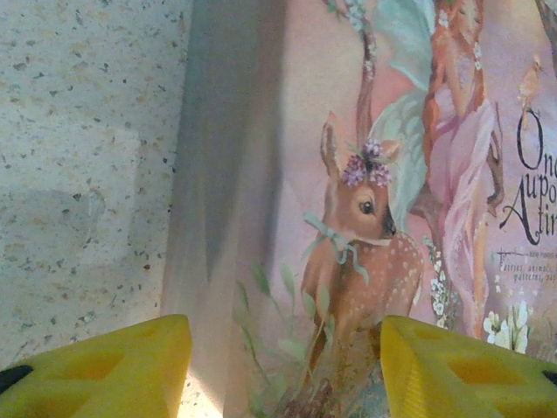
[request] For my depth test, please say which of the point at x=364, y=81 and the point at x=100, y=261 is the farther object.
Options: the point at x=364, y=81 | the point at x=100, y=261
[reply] the point at x=100, y=261
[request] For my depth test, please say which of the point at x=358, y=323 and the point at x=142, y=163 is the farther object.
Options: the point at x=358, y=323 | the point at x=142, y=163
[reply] the point at x=142, y=163
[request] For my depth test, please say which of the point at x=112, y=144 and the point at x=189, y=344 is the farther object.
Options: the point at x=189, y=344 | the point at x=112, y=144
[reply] the point at x=112, y=144
